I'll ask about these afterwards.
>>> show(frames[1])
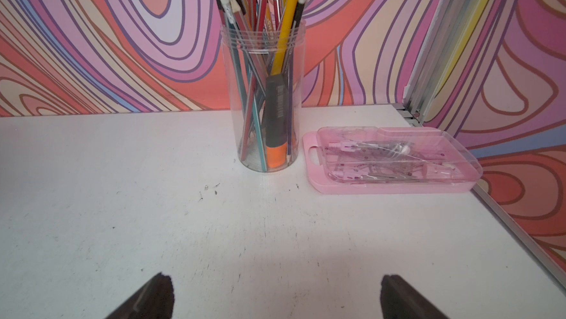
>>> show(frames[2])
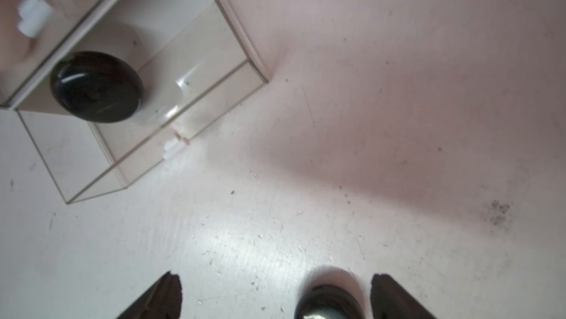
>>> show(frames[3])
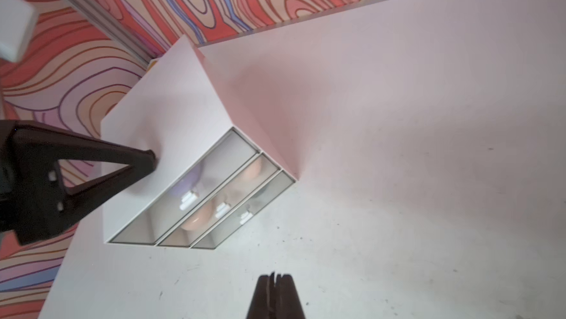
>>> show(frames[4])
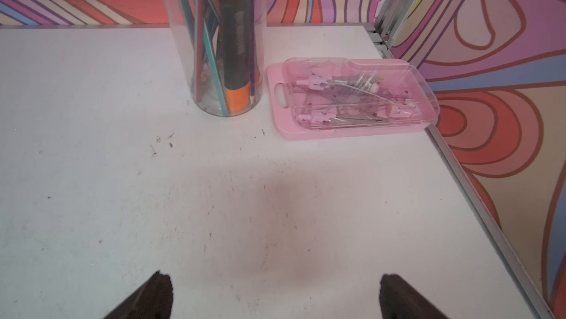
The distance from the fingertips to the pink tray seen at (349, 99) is 0.236 metres.
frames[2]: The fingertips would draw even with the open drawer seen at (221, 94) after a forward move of 0.102 metres.
